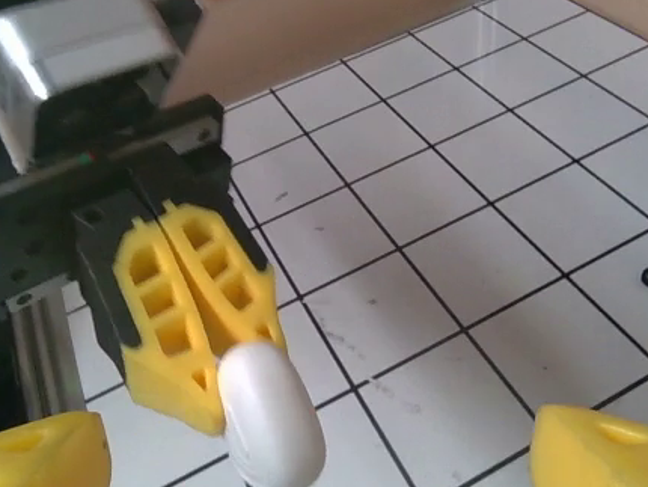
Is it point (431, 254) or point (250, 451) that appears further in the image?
point (431, 254)

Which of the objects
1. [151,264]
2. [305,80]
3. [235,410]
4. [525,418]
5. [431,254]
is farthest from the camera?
[305,80]

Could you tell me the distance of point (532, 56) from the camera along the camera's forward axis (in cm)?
70.1

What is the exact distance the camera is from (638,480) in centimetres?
6.9

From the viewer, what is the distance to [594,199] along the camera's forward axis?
0.55 metres

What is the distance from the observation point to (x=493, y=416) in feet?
1.42

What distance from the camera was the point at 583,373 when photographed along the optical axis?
444 mm

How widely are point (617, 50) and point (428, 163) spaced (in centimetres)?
28.1

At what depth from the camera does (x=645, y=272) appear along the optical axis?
0.48 metres

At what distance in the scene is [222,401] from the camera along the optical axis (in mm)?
173

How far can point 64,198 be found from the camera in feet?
0.62

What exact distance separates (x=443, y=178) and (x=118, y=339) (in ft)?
1.52

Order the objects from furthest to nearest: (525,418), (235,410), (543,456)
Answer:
(525,418)
(235,410)
(543,456)

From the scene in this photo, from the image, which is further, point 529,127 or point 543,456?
point 529,127

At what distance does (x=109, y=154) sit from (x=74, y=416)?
0.13m

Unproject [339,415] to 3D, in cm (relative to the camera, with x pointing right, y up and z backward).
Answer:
(1.2, -12.8, -45.0)

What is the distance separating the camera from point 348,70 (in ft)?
2.43

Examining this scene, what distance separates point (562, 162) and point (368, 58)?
288 millimetres

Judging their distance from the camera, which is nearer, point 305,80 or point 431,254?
point 431,254

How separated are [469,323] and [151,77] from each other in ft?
1.25

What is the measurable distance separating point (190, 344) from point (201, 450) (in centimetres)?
29.6

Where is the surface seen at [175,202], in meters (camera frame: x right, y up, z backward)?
(-0.049, 0.013, -0.194)

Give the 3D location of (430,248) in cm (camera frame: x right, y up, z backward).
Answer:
(9.5, -0.4, -54.0)
